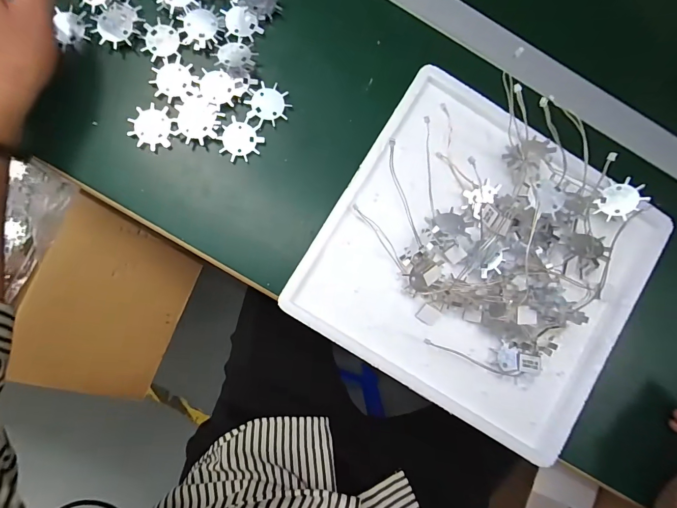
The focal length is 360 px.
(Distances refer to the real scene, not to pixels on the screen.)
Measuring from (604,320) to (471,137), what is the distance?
8.00 inches

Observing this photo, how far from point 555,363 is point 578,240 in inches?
4.49

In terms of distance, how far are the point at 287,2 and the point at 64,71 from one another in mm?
207

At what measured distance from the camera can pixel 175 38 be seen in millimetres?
318

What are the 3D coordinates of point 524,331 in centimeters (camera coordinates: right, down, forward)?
(15.3, 6.4, 29.6)

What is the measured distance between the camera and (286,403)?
0.519 metres

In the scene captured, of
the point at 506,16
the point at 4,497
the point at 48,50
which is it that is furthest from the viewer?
the point at 506,16

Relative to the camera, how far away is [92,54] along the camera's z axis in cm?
31.3

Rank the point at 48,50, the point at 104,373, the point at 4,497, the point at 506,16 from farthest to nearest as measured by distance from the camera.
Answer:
the point at 506,16 > the point at 104,373 > the point at 48,50 > the point at 4,497

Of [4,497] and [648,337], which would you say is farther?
[648,337]

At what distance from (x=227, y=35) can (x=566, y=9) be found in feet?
2.467

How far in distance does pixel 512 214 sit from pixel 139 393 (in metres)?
0.603

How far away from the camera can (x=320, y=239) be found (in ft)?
0.989

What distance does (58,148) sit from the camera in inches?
12.18

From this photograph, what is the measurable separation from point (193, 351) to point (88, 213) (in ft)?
1.968

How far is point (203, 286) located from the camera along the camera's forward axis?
1.009m

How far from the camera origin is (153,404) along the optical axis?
38.17 inches

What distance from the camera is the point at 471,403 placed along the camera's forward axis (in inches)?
12.32

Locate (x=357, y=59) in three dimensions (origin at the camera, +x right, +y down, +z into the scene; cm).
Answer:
(1.8, -18.3, 33.8)

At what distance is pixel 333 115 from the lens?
1.086 ft

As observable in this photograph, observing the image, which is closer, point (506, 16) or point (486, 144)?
point (486, 144)

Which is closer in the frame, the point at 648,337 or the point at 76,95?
the point at 76,95

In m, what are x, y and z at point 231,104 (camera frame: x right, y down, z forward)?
(-0.094, -0.131, 0.314)
